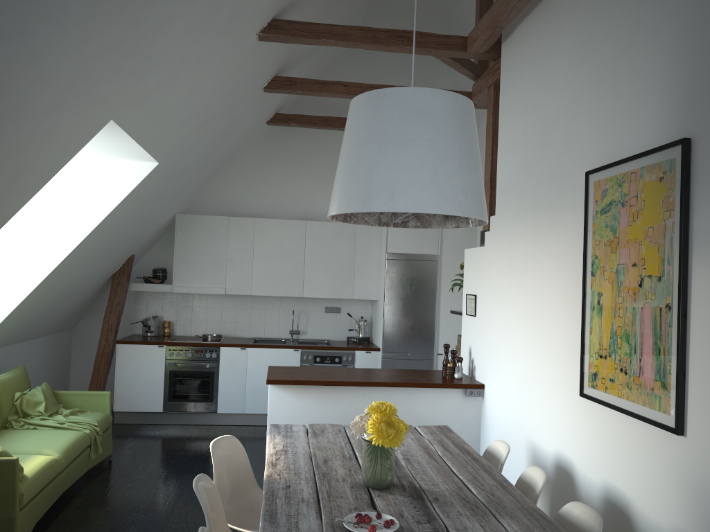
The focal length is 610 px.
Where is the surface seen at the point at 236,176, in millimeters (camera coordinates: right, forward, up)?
(-1474, 7619, 1113)

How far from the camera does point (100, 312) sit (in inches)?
291

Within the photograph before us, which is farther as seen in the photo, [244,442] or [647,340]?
[244,442]

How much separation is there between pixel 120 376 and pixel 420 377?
353cm

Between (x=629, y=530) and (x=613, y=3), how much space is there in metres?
2.54

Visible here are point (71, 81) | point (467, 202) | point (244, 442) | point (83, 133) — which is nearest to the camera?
point (467, 202)

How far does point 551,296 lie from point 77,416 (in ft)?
12.7

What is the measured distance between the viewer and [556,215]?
3.65m

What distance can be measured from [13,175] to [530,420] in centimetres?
331

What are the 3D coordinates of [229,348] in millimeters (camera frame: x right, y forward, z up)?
(-1399, 6837, -921)

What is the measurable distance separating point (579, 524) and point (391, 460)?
0.80 metres

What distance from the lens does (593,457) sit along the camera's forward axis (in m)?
3.11

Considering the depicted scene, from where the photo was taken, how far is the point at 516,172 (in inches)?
170

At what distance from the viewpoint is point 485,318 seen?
15.9ft

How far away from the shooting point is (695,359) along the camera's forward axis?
2.38 meters

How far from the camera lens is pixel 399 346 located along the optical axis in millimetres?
7032

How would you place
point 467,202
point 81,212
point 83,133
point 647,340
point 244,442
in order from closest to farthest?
point 467,202, point 647,340, point 83,133, point 81,212, point 244,442

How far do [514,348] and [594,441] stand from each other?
1.16 meters

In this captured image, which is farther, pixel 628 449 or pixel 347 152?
pixel 628 449

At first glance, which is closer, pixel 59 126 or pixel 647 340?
pixel 647 340

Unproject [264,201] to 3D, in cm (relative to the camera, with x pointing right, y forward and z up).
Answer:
(-113, 765, 81)

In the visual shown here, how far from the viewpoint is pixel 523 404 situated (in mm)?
4004

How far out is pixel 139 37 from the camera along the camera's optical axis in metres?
3.18
